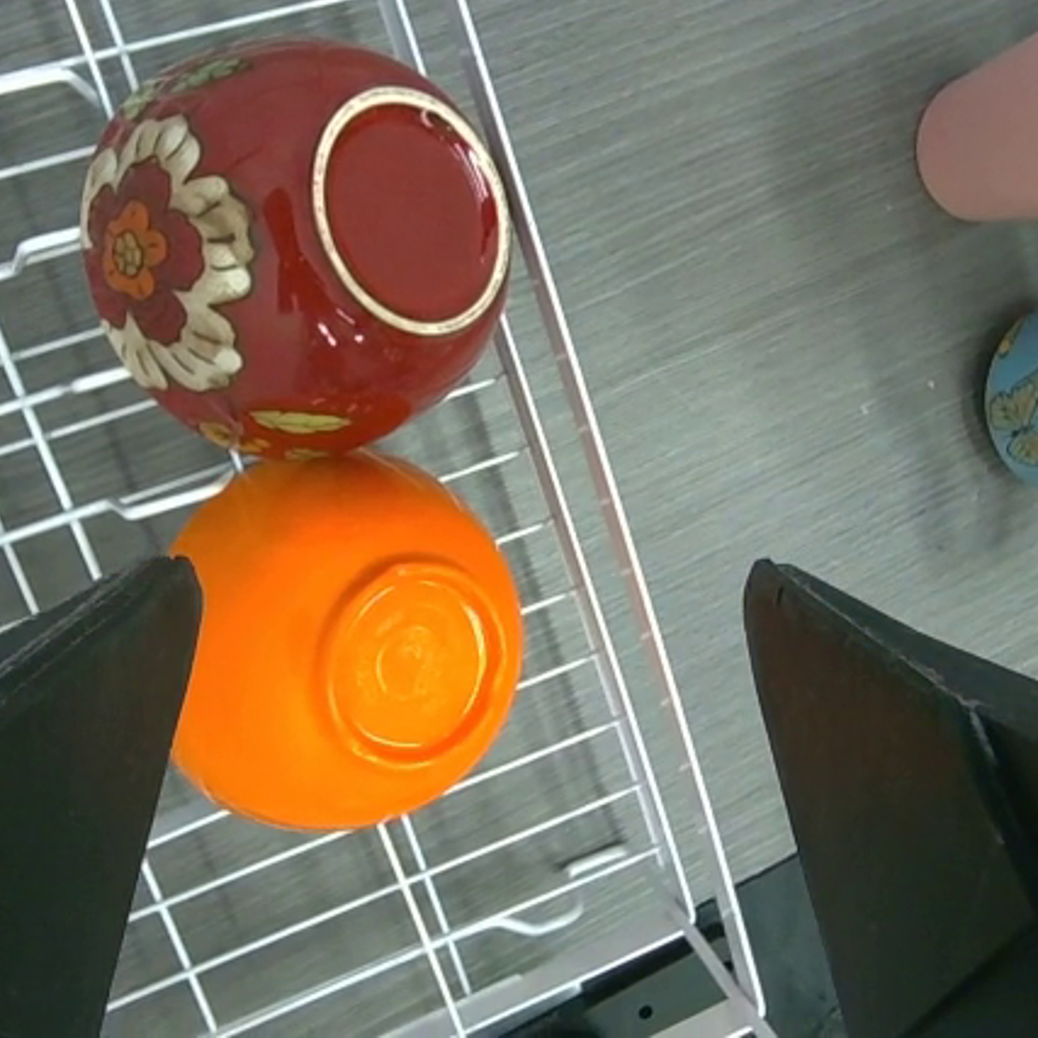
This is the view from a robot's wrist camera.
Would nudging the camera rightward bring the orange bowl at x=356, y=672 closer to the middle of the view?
No.

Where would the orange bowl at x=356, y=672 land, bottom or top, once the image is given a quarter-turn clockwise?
Top.

